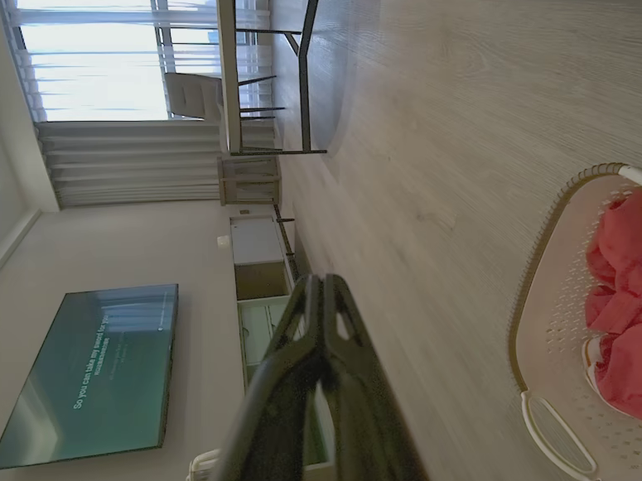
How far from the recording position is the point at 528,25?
629mm

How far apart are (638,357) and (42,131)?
4663 mm

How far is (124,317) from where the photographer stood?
2.854 meters

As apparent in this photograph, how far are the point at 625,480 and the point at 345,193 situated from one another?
1426mm

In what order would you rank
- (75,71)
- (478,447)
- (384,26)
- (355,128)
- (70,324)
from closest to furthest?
1. (478,447)
2. (384,26)
3. (355,128)
4. (70,324)
5. (75,71)

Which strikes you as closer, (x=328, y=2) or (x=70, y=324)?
(x=328, y=2)

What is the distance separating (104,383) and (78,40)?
3.019m

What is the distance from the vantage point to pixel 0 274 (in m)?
3.321

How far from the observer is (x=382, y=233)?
4.435ft

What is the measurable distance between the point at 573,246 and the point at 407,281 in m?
0.735

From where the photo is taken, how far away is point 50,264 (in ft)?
11.380

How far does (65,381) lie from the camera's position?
2413mm

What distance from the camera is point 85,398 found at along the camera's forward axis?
7.647 ft

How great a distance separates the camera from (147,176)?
421.0 centimetres

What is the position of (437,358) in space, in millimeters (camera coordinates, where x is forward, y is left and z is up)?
(1045, -293, -297)

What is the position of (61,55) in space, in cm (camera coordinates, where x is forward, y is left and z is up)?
(359.3, 235.6, 167.9)

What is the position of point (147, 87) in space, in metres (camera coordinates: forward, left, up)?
(3.866, 1.670, 1.480)

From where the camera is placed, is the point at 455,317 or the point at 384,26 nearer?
the point at 455,317

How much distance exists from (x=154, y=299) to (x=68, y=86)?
229.2 centimetres

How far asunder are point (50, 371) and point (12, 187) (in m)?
2.327

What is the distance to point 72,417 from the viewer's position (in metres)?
2.231

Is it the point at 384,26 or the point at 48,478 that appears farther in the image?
the point at 48,478

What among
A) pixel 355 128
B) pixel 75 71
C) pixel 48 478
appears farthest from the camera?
pixel 75 71
